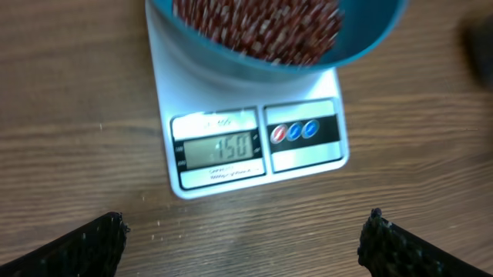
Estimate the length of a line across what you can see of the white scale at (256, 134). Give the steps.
True size ≈ 15.1 cm
Opposite edges: (159, 100), (336, 76)
Apparent size = √((336 − 159)² + (100 − 76)²) = 179 px
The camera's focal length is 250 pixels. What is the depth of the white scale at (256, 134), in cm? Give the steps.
Distance from the camera = focal length × true size ÷ apparent size = 250 × 15.1 ÷ 179 = 21.1 cm
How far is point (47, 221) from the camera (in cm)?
17.7
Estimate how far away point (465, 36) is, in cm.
29.7
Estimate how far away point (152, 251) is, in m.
0.19
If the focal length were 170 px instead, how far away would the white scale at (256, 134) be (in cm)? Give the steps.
Distance from the camera = focal length × true size ÷ apparent size = 170 × 15.1 ÷ 179 = 14.3 cm
